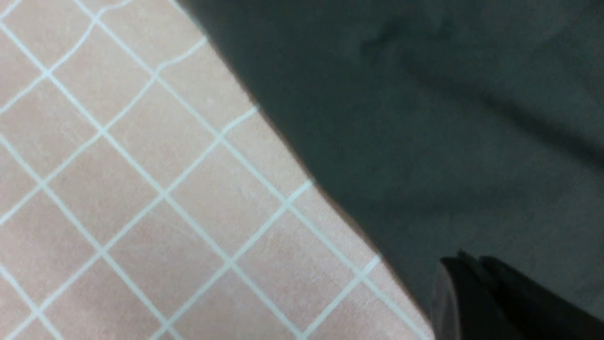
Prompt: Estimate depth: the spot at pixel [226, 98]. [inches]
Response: Its depth is about 8.7 inches.

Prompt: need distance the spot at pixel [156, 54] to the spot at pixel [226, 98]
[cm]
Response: I'd say 4.7 centimeters.

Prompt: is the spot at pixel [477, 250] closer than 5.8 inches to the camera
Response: no

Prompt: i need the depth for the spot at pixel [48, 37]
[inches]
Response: 9.3 inches or so.

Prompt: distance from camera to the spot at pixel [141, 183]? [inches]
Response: 8.3 inches.

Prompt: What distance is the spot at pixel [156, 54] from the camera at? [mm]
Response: Close to 229 millimeters.

